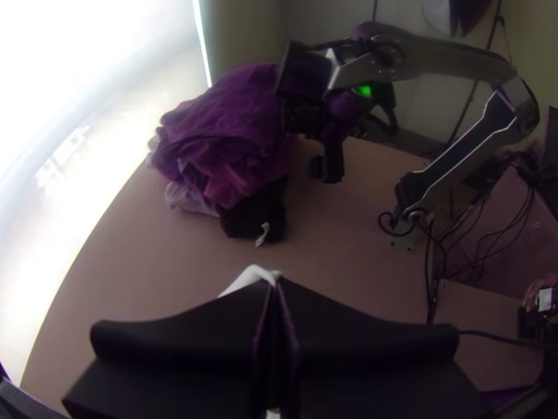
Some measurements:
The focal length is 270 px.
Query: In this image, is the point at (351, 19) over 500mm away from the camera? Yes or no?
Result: yes
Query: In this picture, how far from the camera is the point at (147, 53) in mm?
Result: 693mm
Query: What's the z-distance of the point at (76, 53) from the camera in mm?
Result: 458mm
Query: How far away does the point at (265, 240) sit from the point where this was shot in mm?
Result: 521mm
